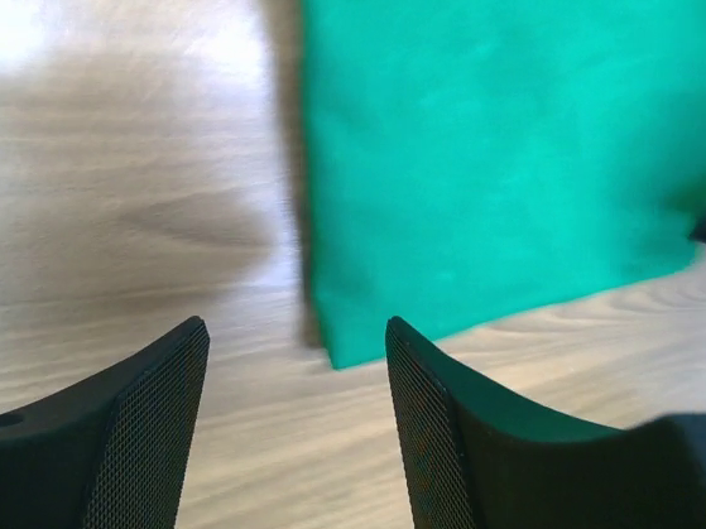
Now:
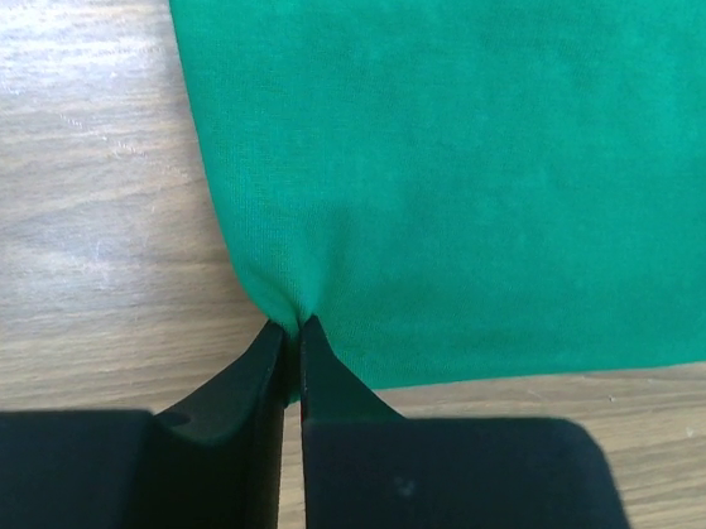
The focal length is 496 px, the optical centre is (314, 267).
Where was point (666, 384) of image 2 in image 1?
[555, 335]
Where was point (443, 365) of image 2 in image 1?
[428, 325]
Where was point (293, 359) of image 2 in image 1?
on the gripper
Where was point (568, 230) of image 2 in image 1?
[506, 224]
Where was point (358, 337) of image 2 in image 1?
[375, 305]
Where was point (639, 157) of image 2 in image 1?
[544, 176]
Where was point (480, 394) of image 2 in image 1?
[447, 348]
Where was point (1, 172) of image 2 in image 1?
[131, 167]
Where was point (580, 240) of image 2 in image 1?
[512, 231]
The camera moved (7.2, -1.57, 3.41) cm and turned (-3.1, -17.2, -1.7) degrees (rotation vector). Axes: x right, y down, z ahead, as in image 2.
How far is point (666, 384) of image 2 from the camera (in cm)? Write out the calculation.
Same point in image 1: (555, 335)
Lens distortion: small
Corrected for the turn = (555, 335) rotated by (3.1, 17.2, 1.7) degrees = (773, 331)
Disparity in x = 773 - 666 = 107 px
Pixels from centre = 773 - 314 = 459 px
Depth = (focal length * move right - pixels from centre * move ahead) / disparity = (496 * 7.2 - 459 * 3.41) / 107 = (3571.2 - 1565.19) / 107 = 2006.01 / 107 = 18.7 cm
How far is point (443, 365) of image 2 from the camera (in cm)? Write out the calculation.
Same point in image 1: (428, 325)
Lens distortion: small
Corrected for the turn = (428, 325) rotated by (3.1, 17.2, 1.7) degrees = (599, 309)
Disparity in x = 599 - 443 = 156 px
Pixels from centre = 599 - 314 = 285 px
Depth = (focal length * move right - pixels from centre * move ahead) / disparity = (496 * 7.2 - 285 * 3.41) / 156 = (3571.2 - 971.85) / 156 = 2599.35 / 156 = 16.7 cm
